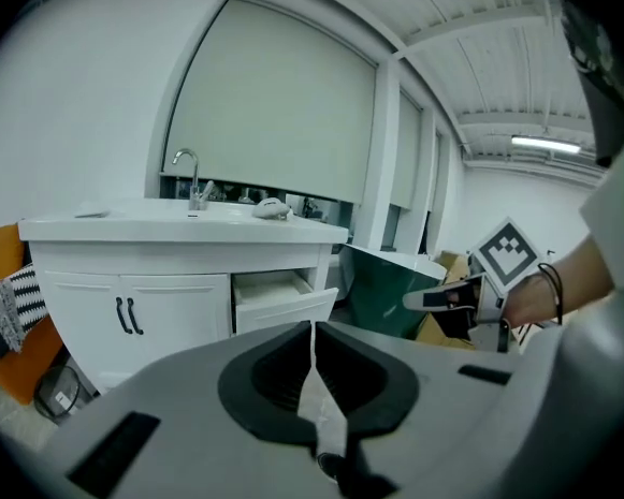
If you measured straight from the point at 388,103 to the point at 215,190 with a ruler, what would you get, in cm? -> 172.9cm
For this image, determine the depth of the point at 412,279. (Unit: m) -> 0.729m
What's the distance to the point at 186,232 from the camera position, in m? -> 0.306m
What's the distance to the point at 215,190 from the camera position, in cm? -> 94.1cm
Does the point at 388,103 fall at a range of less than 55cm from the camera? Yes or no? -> no
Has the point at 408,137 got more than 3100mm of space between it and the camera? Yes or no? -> no
